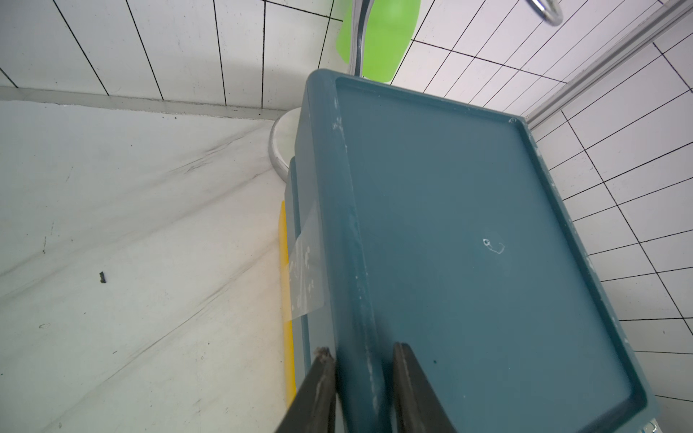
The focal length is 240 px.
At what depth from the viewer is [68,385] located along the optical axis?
0.674 ft

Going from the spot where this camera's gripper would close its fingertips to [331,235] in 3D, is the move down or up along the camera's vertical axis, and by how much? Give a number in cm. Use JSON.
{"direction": "up", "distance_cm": 4.4}

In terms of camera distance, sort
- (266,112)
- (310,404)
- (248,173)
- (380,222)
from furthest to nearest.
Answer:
(266,112)
(248,173)
(380,222)
(310,404)

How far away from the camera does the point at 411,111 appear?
0.514ft

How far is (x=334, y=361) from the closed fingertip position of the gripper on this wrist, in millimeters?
14

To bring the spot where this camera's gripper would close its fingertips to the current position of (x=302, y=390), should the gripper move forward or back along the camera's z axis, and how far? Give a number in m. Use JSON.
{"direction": "back", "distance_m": 0.027}

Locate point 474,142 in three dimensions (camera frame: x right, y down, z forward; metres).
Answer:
(0.083, -0.049, 0.170)

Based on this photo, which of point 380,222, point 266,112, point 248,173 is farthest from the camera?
point 266,112

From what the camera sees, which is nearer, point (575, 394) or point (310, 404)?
point (310, 404)

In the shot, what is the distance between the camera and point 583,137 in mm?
589

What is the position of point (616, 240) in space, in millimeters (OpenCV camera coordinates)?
(593, 50, 550)

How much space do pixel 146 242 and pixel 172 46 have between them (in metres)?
0.222

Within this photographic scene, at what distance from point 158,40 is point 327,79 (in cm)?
29.6

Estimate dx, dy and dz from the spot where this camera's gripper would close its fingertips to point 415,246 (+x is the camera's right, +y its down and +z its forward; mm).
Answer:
(30, -37, 24)

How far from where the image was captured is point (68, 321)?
21.9cm

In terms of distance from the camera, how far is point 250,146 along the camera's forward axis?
35.2 centimetres

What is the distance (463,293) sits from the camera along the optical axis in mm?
120

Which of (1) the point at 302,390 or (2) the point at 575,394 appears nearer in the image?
(1) the point at 302,390

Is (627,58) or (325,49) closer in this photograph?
(325,49)

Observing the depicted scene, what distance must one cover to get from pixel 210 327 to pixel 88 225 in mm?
159

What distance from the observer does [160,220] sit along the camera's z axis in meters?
0.275

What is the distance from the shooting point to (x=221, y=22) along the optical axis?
0.287 meters

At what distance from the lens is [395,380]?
0.243ft

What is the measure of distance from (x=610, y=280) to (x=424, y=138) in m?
0.715

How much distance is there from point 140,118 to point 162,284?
0.675 feet

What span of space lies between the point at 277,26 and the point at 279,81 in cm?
7.4

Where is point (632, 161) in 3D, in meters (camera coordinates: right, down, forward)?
(0.593, -0.111, 0.519)
